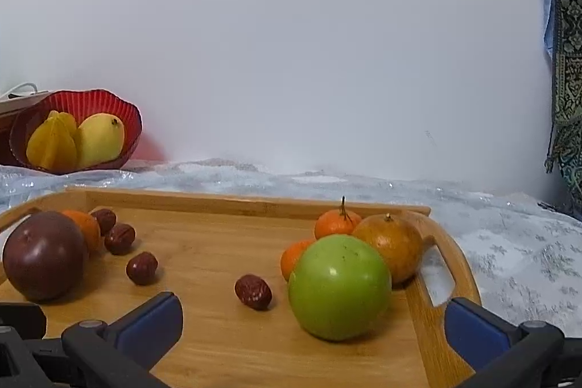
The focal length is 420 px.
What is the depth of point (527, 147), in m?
0.704
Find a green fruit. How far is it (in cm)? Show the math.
Position in the image: (340, 285)
Endpoints: (305, 329), (371, 247)
Apparent span = sqrt((371 - 305)**2 + (329 - 247)**2) = 105 px
True span ~ 5.9 cm
Distance from the camera = focal length * true span / apparent span = 420 * 5.9 / 105 = 23.6 cm
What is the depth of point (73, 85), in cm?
70.3
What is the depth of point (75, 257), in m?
0.248
